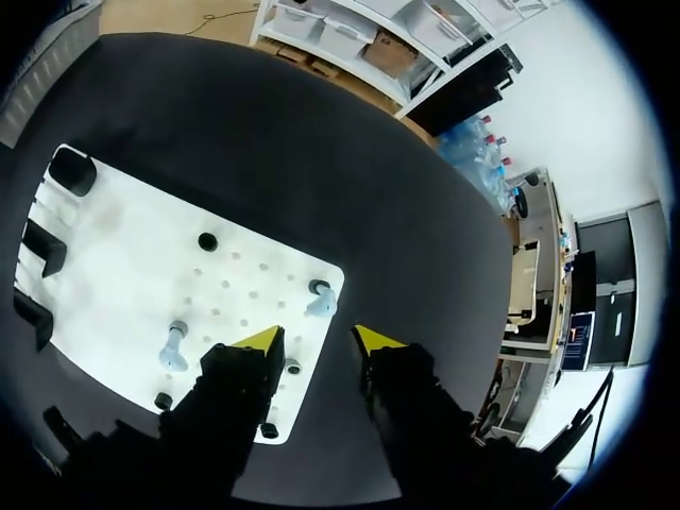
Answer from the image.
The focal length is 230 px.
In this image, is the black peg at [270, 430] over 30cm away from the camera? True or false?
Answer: false
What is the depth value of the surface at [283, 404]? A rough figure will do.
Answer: around 13cm
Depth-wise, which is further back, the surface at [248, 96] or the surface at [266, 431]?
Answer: the surface at [248, 96]
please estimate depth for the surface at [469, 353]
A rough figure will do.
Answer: around 24cm
